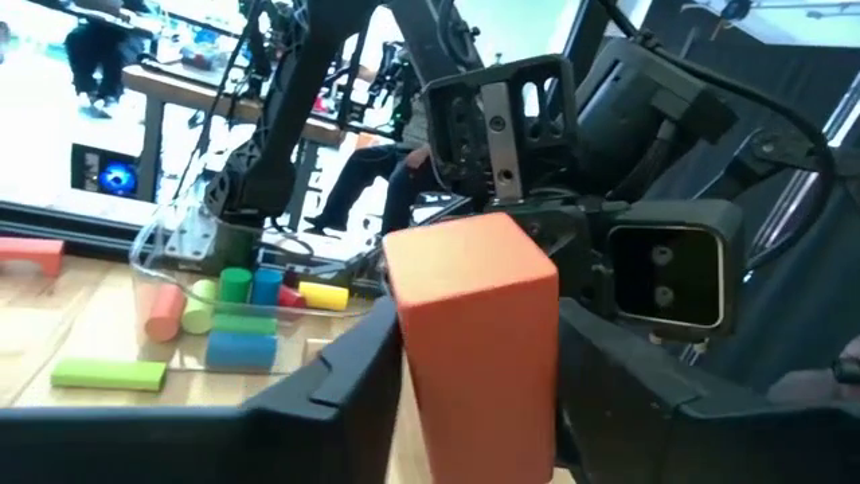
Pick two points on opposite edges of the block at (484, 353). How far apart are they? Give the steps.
Actual span ≈ 3.0 cm
Edge pixels: (408, 367), (556, 341)
Span in the image = √((556 - 408)² + (367 - 341)²) = 150 px
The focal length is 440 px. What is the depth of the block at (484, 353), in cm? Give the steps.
Distance = focal length · actual span / span in the image = 440 · 3.0 / 150 = 8.8 cm
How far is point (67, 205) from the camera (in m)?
0.58
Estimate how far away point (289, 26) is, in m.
0.42
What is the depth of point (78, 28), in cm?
306.0
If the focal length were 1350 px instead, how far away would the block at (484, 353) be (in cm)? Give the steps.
Distance = focal length · actual span / span in the image = 1350 · 3.0 / 150 = 27.0 cm
